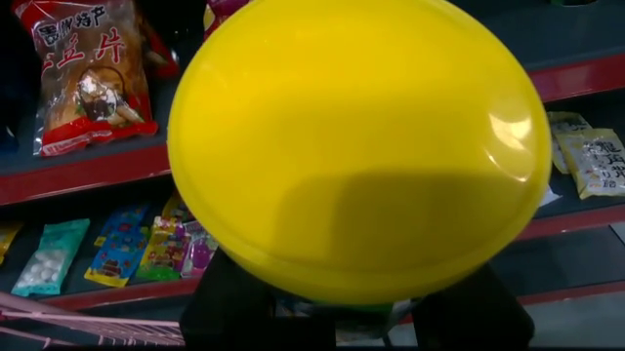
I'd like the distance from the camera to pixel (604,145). about 75.5 centimeters
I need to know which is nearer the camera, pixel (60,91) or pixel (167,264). pixel (60,91)
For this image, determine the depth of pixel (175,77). about 52.7 centimeters
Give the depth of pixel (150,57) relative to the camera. about 51.6 centimeters
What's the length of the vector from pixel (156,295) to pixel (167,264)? about 8.2 centimeters
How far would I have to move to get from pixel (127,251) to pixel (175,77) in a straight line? about 49.3 centimeters
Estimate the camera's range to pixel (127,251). about 78.7 centimeters
